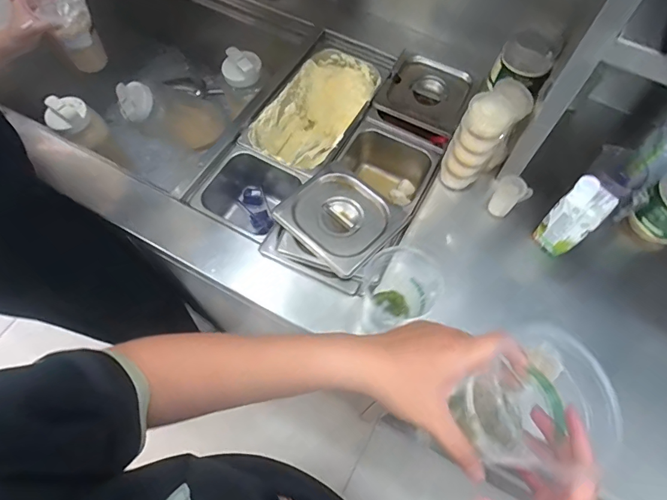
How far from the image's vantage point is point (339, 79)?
92.0 cm

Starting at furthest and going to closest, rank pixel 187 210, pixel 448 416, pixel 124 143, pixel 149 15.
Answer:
pixel 124 143
pixel 149 15
pixel 187 210
pixel 448 416

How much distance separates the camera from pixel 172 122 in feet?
3.262

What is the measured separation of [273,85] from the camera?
852mm

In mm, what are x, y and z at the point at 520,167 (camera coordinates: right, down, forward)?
(304, -135, 696)

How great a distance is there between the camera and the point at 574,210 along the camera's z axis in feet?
1.980

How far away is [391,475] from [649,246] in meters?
0.915

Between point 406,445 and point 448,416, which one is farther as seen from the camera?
point 406,445

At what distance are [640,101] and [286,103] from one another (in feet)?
2.295

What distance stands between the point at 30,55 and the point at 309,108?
534 mm

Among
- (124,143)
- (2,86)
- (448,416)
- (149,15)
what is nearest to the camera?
(448,416)

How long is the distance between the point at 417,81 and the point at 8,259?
32.57 inches

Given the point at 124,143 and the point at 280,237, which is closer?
the point at 280,237

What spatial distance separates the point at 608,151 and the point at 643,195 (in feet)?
0.307

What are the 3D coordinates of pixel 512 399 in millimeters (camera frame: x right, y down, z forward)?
(152, 127, 363)

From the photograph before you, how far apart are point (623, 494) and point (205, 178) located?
35.51 inches

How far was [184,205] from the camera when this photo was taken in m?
0.758

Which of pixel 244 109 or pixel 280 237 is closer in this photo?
pixel 280 237

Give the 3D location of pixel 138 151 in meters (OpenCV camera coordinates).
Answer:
(-0.556, -0.282, 1.218)

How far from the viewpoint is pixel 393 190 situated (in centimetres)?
87.4

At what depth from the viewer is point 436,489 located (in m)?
1.202

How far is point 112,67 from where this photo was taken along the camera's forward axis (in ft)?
3.654

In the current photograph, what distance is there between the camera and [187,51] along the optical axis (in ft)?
3.935
